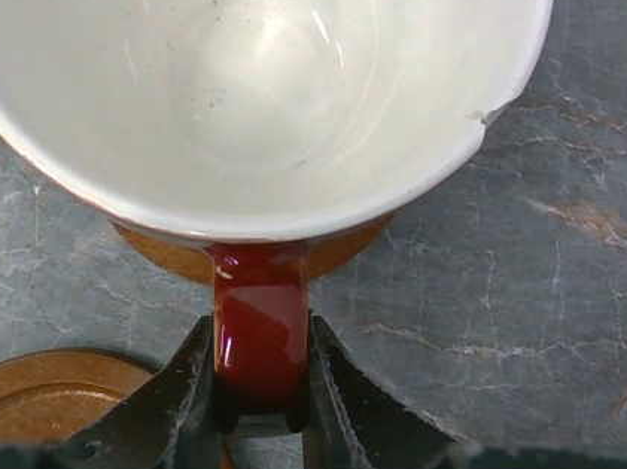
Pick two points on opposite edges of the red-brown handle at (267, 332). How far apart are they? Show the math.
Real size: about 1.7 cm
Opposite edges: (215, 332), (307, 332)
Size in pixels = 307 - 215 = 92 px
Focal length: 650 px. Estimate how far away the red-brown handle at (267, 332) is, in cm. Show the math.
Distance = focal length * real size / size in pixels = 650 * 1.7 / 92 = 12.0 cm
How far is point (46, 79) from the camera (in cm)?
12.2
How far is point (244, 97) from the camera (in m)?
0.157
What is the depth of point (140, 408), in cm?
9.0
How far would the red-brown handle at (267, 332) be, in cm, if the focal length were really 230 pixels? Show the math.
Distance = focal length * real size / size in pixels = 230 * 1.7 / 92 = 4.2 cm
